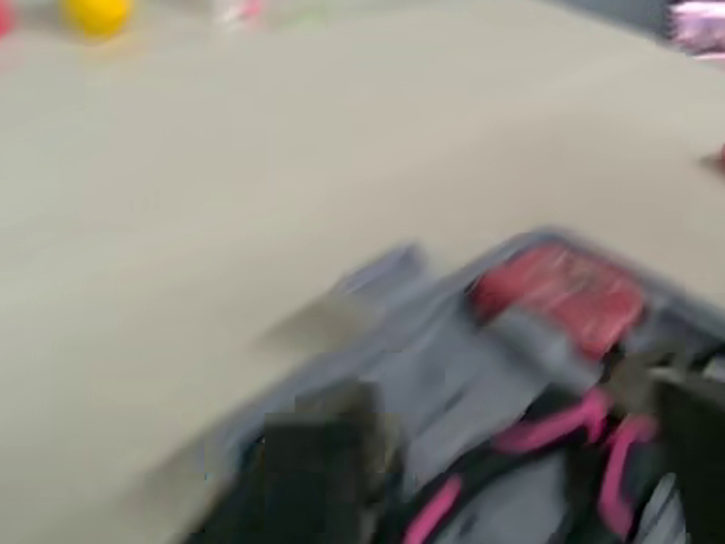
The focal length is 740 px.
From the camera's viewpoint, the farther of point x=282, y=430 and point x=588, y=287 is point x=588, y=287.
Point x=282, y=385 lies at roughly 23.9 cm from the camera.
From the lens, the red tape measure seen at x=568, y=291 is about 28.8 cm away.
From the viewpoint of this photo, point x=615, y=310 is 28.2 cm away.
